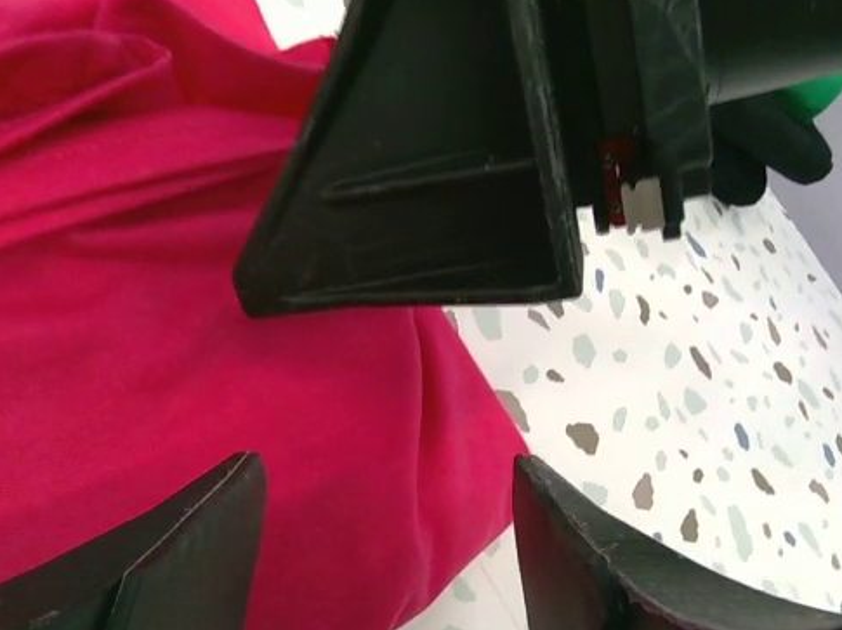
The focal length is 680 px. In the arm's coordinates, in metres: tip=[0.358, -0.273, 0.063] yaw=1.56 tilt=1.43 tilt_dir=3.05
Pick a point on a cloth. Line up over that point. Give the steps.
Cloth: at (84, 106)
Spot straight below the gripper: (315, 517)
Offset right in the image: about -0.081 m
Offset up in the image: about 0.084 m
Image right, in the arm's axes = (cos(yaw), sin(yaw)) = (cos(1.56), sin(1.56)) = (0.011, 1.000)
Image up, in the arm's axes = (-sin(yaw), cos(yaw)) = (-1.000, 0.011)
Move = offset right * image right + offset up * image up = -0.081 * (0.011, 1.000) + 0.084 * (-1.000, 0.011) = (-0.085, -0.080) m
New position = tip + move = (0.358, -0.273) + (-0.085, -0.080) = (0.273, -0.353) m
Distance to move = sqrt((-0.085)^2 + (-0.080)^2) = 0.117 m
Lined up already (within 0.02 m)? 0.117 >= 0.02, so no
